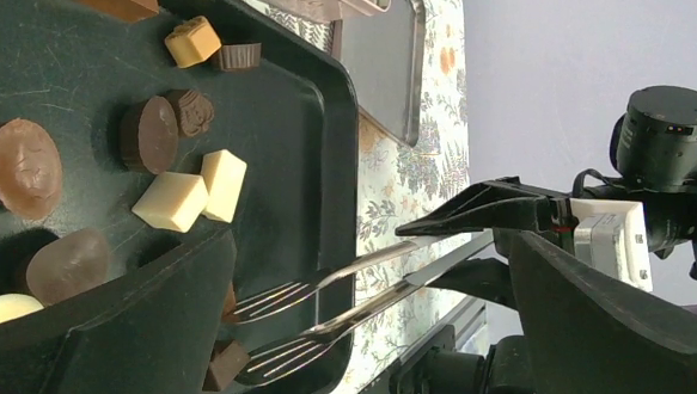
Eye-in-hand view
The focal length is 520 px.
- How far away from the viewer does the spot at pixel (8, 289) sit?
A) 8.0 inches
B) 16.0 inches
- A) 8.0 inches
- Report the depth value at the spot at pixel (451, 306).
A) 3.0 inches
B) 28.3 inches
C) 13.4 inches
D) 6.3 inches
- B) 28.3 inches
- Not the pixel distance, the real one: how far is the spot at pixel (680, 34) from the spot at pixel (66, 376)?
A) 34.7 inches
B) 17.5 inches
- A) 34.7 inches
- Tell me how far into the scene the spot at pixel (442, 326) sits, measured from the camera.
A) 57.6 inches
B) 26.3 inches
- B) 26.3 inches
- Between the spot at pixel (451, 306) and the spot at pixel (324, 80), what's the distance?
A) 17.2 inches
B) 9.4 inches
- A) 17.2 inches
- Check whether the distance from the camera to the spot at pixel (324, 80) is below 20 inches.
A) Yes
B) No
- A) Yes
